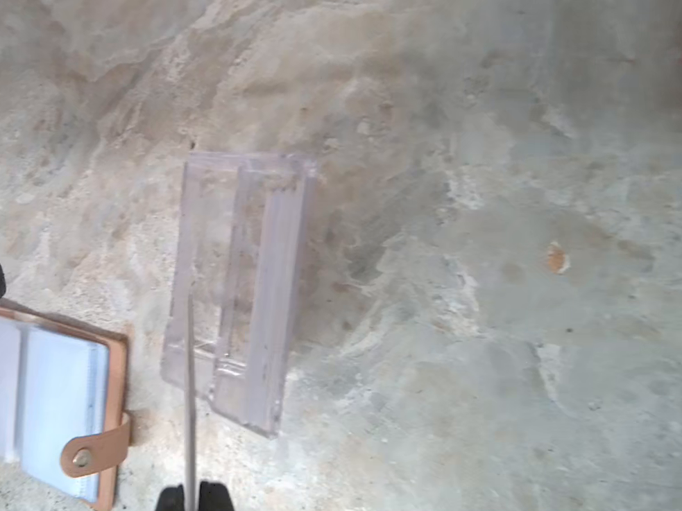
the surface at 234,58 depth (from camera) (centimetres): 25
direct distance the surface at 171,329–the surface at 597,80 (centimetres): 22
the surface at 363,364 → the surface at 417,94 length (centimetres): 12
